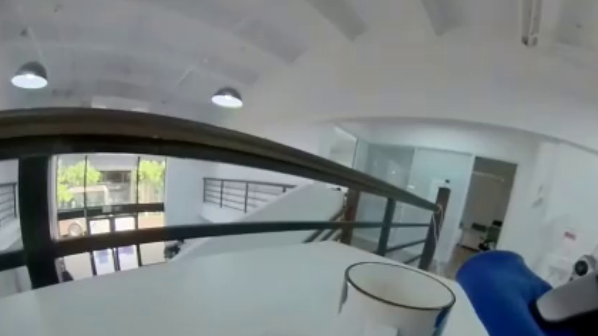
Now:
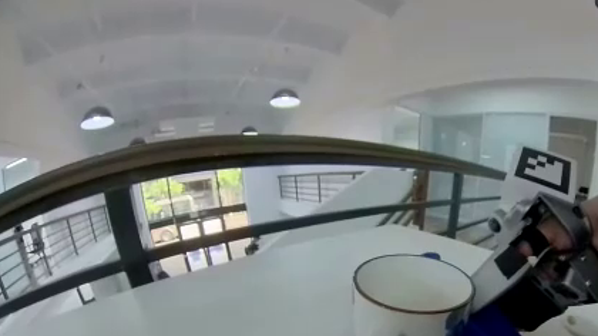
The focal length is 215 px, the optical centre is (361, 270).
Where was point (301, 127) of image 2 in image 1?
[237, 130]
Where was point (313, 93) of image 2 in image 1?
[257, 98]
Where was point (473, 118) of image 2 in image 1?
[405, 150]
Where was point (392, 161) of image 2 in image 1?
[331, 178]
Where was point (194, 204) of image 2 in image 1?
[108, 197]
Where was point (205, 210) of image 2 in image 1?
[120, 205]
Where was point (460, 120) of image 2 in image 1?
[393, 150]
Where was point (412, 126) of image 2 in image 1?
[347, 148]
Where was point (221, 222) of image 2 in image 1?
[134, 222]
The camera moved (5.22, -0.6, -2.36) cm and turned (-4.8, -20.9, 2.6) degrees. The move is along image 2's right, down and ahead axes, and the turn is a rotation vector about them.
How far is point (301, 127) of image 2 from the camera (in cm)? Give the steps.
In image 1: (237, 130)
Lens distortion: too large to triangulate
Estimated depth: about 500.0 cm
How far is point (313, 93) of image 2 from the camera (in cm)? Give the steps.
In image 1: (257, 98)
Lens distortion: too large to triangulate
Estimated depth: about 422.8 cm
